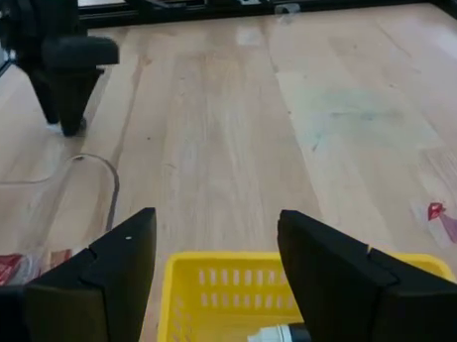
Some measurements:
gripper line to the yellow basket located at column 226, row 293, vertical (wrist cam): Down 9.4 cm
gripper advance to level with the yellow basket located at column 226, row 293: 6.8 cm
L/R of the yellow basket located at column 226, row 293 w.r.t. gripper: Right
